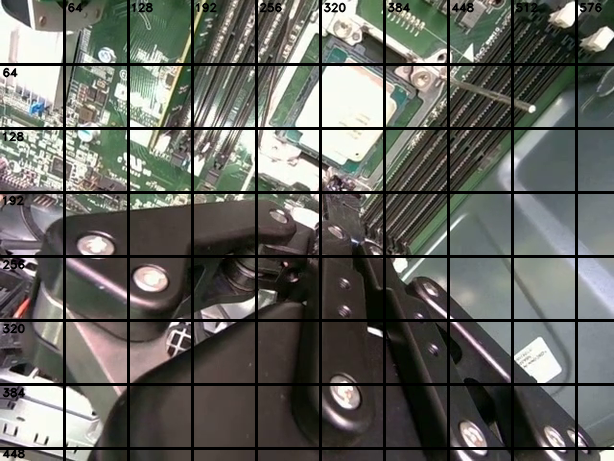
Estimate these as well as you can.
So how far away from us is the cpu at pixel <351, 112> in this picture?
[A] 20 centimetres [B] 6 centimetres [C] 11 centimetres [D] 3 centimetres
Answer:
A
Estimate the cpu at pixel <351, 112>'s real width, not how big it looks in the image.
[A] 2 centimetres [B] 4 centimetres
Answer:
B
